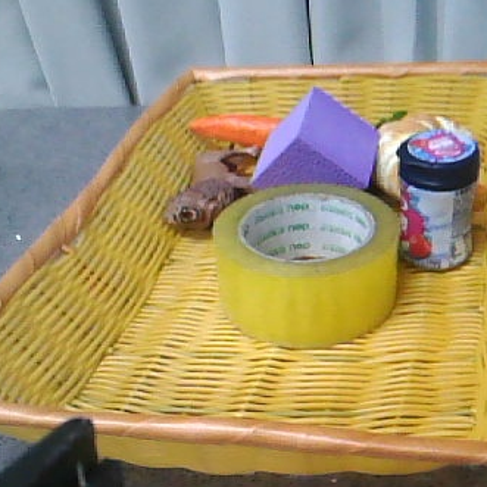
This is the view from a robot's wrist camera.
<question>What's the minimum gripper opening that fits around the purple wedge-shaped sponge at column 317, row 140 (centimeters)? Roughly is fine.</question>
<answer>approx. 8cm</answer>
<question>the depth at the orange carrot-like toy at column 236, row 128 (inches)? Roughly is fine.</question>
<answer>approx. 22in</answer>
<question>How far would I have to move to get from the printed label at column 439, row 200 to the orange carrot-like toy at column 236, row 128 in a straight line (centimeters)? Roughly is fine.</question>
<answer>approx. 20cm</answer>
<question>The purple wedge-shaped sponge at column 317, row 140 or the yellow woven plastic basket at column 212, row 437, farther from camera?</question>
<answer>the purple wedge-shaped sponge</answer>
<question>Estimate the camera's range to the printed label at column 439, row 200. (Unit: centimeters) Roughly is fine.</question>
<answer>approx. 43cm</answer>
